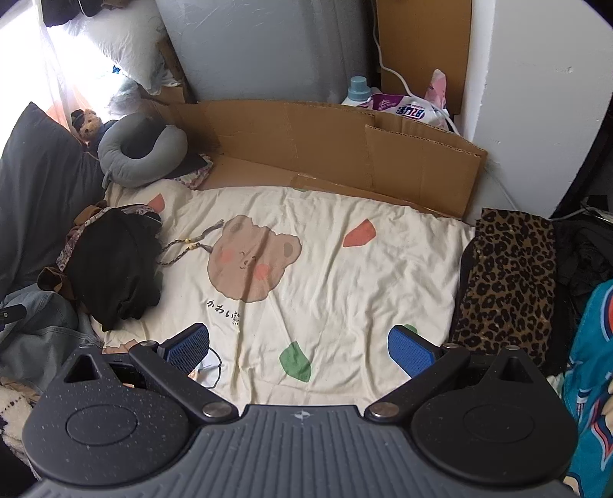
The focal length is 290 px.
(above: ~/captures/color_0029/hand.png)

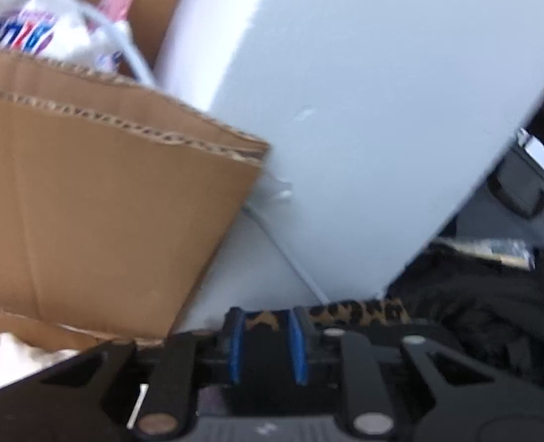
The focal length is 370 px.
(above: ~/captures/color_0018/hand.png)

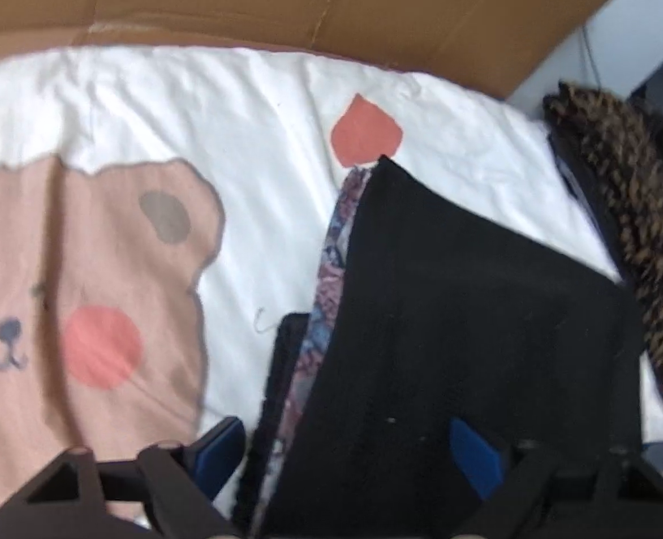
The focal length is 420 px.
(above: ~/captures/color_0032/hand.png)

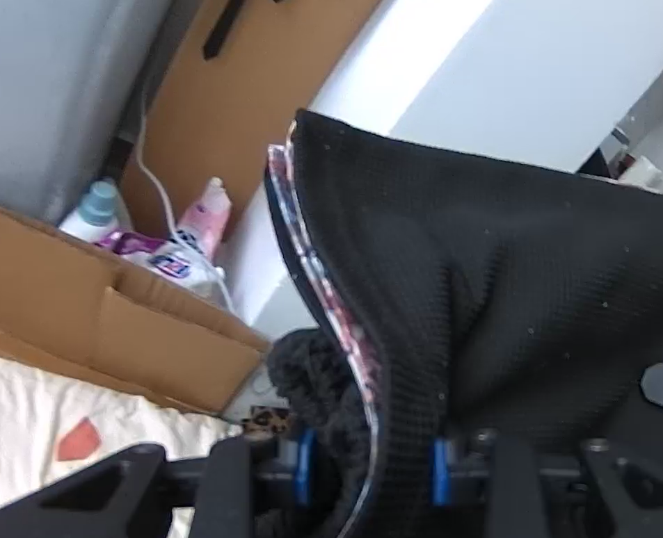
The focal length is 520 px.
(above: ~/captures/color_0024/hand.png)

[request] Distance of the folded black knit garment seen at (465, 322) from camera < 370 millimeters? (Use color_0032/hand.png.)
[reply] Yes
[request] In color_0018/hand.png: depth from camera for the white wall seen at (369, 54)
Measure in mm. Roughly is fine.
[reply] 188 millimeters
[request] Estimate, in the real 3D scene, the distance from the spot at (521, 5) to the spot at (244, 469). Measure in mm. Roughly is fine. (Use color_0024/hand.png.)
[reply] 512 millimeters
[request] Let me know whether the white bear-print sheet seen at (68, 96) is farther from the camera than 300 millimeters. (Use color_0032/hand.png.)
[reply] No
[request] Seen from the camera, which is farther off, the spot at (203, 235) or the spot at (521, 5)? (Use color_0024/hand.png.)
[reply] The spot at (203, 235)
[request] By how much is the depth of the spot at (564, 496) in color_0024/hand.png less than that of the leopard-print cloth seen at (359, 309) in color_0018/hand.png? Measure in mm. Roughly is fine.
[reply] 207 millimeters
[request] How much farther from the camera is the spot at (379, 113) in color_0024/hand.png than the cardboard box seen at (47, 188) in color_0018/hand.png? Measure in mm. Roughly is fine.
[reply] 407 millimeters
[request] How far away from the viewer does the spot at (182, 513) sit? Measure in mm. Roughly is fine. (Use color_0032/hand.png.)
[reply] 62 millimeters
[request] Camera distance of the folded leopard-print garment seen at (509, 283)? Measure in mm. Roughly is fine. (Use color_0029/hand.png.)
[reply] 396 millimeters
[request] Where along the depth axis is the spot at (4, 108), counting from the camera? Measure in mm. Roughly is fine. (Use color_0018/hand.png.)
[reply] 122 millimeters
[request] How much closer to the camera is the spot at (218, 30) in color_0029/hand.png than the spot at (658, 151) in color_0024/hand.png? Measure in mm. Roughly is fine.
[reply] 2297 millimeters
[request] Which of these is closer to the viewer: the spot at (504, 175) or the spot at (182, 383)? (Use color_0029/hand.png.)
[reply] The spot at (182, 383)
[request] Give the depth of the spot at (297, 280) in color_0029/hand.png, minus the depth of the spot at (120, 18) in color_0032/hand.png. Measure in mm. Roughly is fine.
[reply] 272 millimeters
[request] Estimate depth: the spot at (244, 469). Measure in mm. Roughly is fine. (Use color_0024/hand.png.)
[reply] 87 millimeters
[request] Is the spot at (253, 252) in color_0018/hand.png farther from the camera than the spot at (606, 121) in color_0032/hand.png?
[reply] No
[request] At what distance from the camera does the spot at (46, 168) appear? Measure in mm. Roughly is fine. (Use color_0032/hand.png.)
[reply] 180 millimeters
